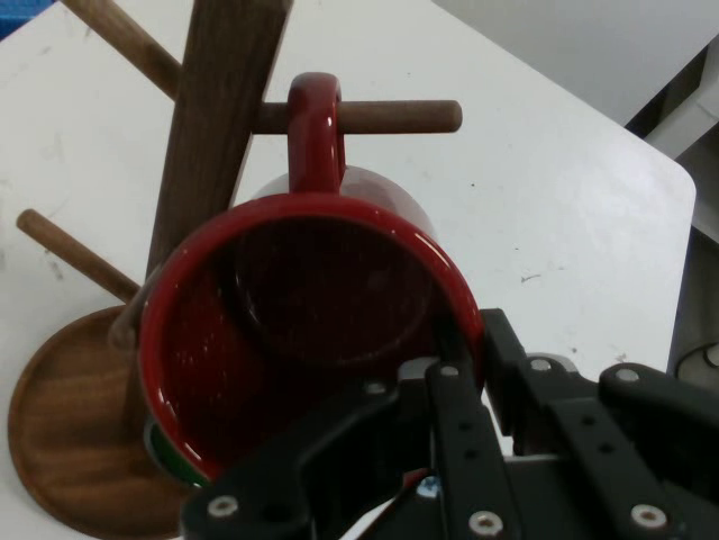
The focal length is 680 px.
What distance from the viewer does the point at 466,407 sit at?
129 millimetres

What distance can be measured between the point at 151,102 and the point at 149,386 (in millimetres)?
410

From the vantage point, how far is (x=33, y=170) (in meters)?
0.481

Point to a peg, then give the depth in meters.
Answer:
(393,116), 0.195 meters

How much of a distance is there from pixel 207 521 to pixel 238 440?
105 mm

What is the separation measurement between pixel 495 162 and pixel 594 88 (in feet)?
2.105

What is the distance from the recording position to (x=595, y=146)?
29.60 inches

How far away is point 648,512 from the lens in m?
0.094

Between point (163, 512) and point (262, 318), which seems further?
point (163, 512)

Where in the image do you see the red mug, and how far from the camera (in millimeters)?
(302,326), 249 millimeters

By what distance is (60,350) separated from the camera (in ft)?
1.269

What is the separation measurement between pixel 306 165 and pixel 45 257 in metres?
0.332

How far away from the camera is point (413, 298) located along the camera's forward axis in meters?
0.245

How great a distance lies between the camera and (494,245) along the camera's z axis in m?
0.618

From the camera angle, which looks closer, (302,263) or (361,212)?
(361,212)

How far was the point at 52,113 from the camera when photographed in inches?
20.04

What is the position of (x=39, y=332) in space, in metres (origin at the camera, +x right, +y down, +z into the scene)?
(-0.199, 0.039, 0.426)

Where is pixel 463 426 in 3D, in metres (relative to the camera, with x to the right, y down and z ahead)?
(0.019, 0.028, 0.122)

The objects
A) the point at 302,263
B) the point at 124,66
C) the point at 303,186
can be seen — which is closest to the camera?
the point at 303,186
